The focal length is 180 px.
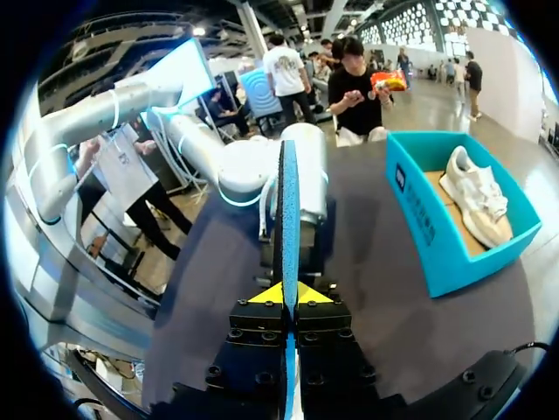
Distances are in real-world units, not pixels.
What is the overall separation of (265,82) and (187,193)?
2.132 m

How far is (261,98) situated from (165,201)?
228.2 centimetres

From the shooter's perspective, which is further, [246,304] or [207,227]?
[207,227]

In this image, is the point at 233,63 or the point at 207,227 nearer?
the point at 207,227

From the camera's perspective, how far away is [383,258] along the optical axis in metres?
0.329

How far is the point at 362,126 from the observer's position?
107.0 centimetres

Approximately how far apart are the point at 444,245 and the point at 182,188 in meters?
3.046

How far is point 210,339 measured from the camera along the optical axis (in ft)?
0.961

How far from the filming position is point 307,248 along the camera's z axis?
25.4 centimetres

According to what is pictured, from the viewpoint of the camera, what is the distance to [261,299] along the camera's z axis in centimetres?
9.1

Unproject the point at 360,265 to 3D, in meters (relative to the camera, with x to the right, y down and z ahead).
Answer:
(0.134, 0.099, 0.335)

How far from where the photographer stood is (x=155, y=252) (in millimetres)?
1776

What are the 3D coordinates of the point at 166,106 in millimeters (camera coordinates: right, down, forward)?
(-351, -304, 358)

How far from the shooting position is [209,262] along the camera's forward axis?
44.3cm

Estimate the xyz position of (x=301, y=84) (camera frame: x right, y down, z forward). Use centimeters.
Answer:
(13.3, -175.4, 202.3)

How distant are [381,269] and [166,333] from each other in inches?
20.68

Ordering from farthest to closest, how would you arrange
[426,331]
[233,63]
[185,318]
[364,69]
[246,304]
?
[233,63], [364,69], [185,318], [426,331], [246,304]

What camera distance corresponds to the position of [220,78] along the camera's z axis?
11.269 feet

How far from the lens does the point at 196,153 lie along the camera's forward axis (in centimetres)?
36.2

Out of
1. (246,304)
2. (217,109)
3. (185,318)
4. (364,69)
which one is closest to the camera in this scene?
(246,304)

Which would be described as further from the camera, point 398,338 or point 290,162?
point 398,338

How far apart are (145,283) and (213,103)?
12.546 ft

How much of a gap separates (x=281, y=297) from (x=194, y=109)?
461.8cm
